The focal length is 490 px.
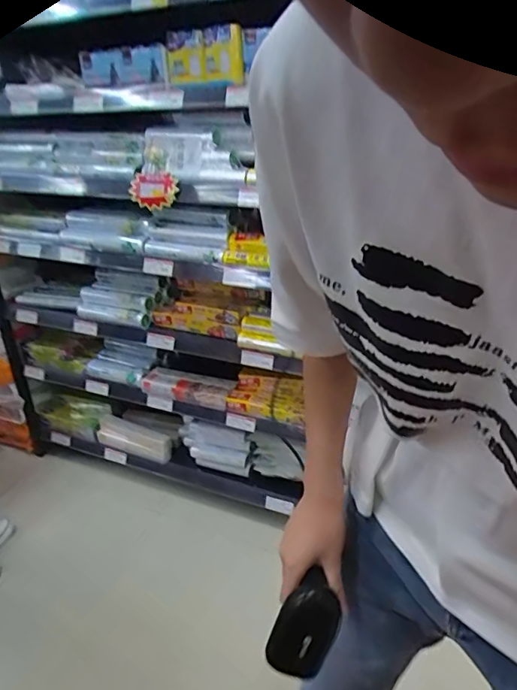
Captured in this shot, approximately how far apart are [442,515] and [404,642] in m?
0.251

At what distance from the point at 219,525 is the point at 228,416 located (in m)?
0.360

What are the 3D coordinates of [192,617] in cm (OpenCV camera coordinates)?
(-19.7, 81.5, 145.8)

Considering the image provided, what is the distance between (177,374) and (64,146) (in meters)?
0.762

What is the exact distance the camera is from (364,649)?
61.6 centimetres

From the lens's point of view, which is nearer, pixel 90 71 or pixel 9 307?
pixel 90 71

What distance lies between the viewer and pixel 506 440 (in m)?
0.331

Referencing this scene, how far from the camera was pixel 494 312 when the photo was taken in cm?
27.1

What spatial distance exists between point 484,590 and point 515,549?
0.177ft

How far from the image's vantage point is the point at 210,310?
1.420m

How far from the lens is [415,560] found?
0.497 m

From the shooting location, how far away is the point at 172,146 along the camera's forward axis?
1.234 meters

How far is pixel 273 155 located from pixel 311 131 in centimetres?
3.4

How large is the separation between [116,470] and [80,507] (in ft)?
0.572

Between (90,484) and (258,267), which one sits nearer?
(258,267)

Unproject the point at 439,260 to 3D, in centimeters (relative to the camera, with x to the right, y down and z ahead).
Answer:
(10.0, -4.7, 27.0)

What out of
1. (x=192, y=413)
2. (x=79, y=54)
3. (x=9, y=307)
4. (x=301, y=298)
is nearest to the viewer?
(x=301, y=298)

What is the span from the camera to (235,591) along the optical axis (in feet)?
4.878

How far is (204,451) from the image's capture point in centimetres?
168.2

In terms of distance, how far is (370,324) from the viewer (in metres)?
0.319

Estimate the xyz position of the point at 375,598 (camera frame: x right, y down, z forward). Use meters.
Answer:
(0.136, 0.295, 0.567)

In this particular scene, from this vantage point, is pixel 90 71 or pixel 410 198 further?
pixel 90 71

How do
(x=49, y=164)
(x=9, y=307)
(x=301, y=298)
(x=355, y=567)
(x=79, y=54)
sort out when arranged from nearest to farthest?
(x=301, y=298), (x=355, y=567), (x=79, y=54), (x=49, y=164), (x=9, y=307)
